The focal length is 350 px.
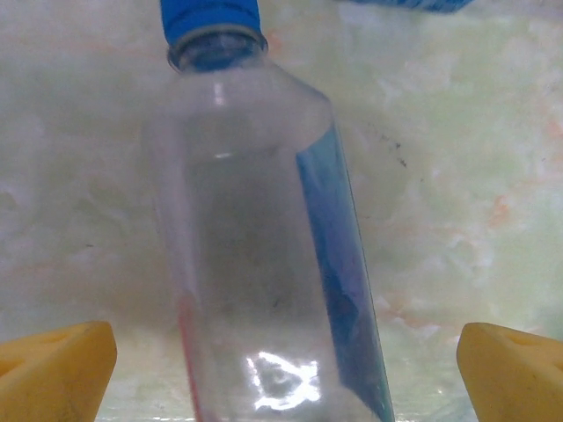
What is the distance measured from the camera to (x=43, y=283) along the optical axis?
0.121m

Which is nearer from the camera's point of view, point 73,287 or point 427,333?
point 73,287

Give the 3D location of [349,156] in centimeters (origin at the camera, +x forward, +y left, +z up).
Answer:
(14.2, -2.8, 2.2)

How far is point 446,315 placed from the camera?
14.5 centimetres

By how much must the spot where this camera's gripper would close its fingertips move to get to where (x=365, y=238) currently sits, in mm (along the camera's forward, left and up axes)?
(46, -33, 18)

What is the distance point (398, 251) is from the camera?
0.469ft

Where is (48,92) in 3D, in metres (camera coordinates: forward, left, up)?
(0.125, 0.085, 0.043)

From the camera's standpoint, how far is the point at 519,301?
150 mm

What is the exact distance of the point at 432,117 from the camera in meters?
0.149

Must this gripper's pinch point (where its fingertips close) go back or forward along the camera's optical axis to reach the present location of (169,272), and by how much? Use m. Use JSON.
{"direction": "forward", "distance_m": 0.033}

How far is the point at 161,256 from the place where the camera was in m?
0.128

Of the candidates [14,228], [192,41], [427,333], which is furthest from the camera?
[427,333]

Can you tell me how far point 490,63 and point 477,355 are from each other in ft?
0.436

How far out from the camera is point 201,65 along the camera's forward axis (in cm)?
9.8

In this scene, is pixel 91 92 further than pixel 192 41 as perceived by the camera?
Yes

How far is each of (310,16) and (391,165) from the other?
0.071 m

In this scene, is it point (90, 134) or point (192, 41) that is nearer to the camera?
point (192, 41)

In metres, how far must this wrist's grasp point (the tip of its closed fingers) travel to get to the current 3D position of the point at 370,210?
0.066

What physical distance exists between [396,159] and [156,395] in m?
0.131

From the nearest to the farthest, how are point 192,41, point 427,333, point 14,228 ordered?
point 192,41 < point 14,228 < point 427,333

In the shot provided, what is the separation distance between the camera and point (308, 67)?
14.2cm

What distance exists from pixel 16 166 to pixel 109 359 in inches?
3.13

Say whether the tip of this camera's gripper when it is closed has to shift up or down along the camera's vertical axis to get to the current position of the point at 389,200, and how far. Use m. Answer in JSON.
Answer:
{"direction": "up", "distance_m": 0.034}

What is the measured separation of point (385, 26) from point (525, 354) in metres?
0.134

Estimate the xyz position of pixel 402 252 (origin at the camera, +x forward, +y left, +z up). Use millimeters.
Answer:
(143, -50, -17)

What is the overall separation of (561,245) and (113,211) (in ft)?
0.631

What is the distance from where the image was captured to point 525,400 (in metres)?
0.070
